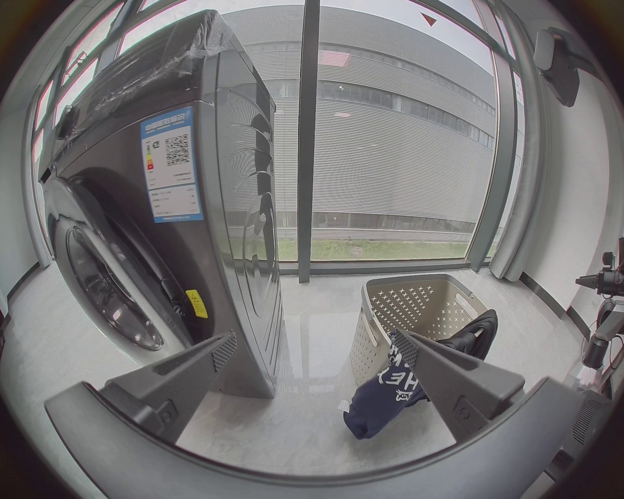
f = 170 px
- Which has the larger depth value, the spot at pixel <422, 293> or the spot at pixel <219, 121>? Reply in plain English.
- Probably the spot at pixel <422, 293>.
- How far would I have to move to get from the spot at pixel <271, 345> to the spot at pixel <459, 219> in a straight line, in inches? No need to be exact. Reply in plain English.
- approx 59 inches
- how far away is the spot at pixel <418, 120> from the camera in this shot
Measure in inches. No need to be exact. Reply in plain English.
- About 29 inches.
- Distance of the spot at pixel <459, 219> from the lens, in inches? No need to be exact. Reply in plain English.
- I'd say 41 inches.
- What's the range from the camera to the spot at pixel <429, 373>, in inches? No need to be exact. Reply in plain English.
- 2 inches, roughly.
